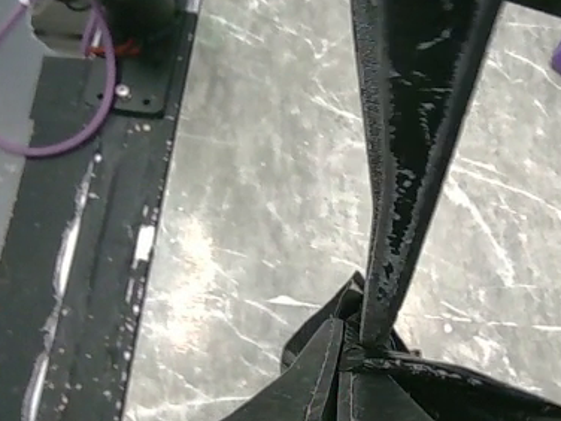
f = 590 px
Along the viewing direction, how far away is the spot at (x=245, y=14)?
About 0.602 metres from the camera.
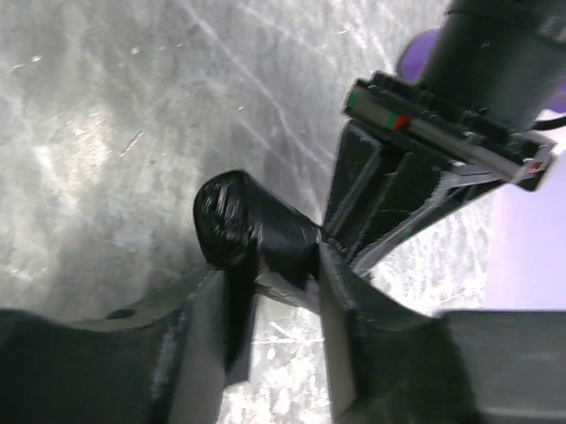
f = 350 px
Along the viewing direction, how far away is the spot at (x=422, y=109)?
About 0.141 metres from the camera.
